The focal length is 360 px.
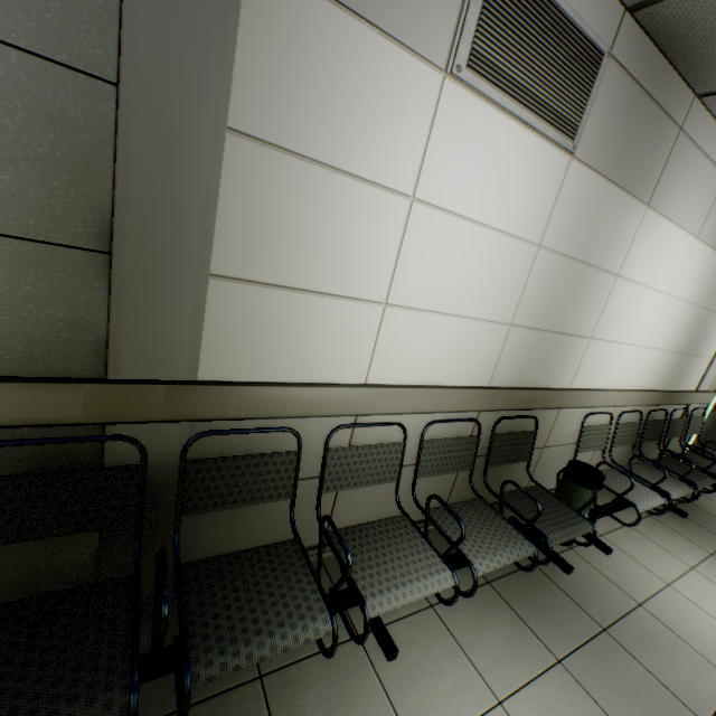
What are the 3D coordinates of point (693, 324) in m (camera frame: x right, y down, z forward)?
(3.49, -0.34, 3.73)

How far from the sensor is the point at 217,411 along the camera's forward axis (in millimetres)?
1508

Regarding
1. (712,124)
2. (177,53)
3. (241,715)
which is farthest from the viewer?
(712,124)

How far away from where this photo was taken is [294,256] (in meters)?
1.48

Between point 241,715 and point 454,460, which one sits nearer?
point 241,715

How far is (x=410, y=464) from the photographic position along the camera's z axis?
91.5 inches

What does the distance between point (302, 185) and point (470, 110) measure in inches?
35.0

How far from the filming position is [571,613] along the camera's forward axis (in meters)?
2.26

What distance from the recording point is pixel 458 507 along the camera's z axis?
2252 mm

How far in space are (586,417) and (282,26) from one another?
343 centimetres

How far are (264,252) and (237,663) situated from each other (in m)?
1.46

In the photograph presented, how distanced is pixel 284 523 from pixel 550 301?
219 centimetres

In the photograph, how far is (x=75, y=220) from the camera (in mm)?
1115

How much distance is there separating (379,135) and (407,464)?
1.83m

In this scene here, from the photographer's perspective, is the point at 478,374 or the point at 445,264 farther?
the point at 478,374

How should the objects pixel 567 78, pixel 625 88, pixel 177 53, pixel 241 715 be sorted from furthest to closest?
pixel 625 88
pixel 567 78
pixel 241 715
pixel 177 53

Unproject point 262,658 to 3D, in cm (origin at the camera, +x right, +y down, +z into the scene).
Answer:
(-33, 104, 123)

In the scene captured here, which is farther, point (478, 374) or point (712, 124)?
point (712, 124)

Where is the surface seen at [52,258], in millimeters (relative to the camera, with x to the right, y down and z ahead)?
(-957, -310, 1120)

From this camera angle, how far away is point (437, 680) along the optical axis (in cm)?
171

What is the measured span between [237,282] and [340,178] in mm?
595

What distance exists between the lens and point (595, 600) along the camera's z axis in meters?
2.41

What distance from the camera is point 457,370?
2.22 meters
